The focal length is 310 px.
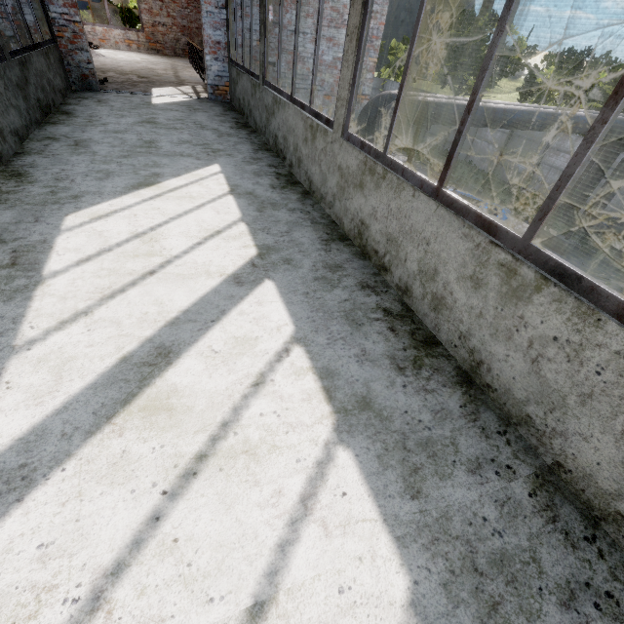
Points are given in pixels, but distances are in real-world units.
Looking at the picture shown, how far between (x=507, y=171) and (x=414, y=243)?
2526cm

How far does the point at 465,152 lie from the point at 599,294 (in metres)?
28.8

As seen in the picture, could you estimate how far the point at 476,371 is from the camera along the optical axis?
1.99 metres

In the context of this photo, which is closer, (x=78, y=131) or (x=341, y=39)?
(x=78, y=131)

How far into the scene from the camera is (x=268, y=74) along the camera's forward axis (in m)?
8.01

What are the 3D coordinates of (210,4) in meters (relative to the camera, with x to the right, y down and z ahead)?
(-2.23, -6.72, 6.82)

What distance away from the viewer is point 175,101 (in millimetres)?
7266

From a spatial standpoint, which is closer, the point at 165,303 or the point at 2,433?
the point at 2,433

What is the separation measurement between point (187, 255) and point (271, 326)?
110 centimetres

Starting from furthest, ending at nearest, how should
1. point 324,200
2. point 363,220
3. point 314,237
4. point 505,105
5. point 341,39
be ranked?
point 505,105
point 341,39
point 324,200
point 314,237
point 363,220

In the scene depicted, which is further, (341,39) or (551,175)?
(551,175)

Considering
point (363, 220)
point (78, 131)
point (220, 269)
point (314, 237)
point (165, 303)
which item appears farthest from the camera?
point (78, 131)

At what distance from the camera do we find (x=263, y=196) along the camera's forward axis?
12.5 ft

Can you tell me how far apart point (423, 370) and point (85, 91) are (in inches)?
367

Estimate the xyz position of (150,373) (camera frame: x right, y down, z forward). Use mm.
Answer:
(-916, 351, 1771)

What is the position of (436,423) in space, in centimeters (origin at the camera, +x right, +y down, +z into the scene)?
(70, 63, 175)

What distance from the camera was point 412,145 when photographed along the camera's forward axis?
8.54 metres

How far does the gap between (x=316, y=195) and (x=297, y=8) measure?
212 cm

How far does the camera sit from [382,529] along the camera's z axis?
4.38 feet

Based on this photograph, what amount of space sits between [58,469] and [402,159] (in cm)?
2669

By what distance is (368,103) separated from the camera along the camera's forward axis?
832 cm

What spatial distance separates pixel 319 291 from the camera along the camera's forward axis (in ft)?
8.30

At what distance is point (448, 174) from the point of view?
2004 millimetres
